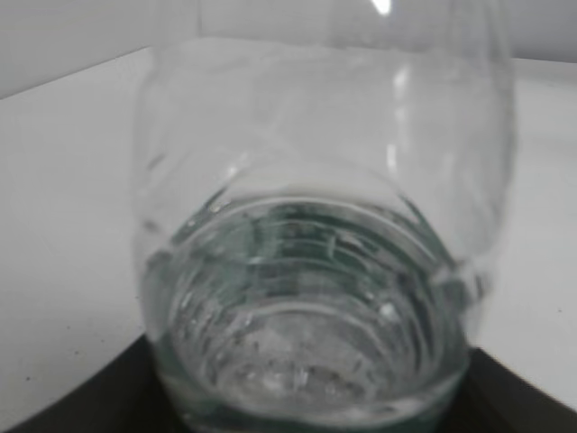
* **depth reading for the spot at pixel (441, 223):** 25.8 cm
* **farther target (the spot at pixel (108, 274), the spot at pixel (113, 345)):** The spot at pixel (108, 274)
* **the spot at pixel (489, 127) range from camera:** 37.3 cm
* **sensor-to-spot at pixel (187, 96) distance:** 41.6 cm
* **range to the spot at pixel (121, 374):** 7.9 cm
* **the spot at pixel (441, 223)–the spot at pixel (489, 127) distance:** 15.8 cm
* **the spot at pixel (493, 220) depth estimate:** 25.6 cm
